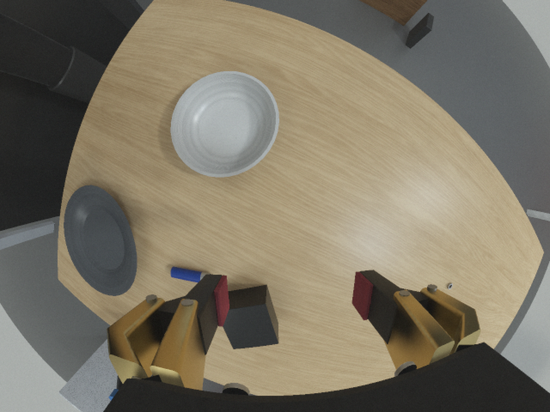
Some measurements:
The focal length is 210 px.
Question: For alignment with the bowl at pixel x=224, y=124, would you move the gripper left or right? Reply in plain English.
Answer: Left, that's it.

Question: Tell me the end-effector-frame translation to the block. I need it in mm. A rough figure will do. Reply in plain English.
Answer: Should be 33 mm left, 85 mm down and 100 mm forward.

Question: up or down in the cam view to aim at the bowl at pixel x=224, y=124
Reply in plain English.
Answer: Move the hand up.

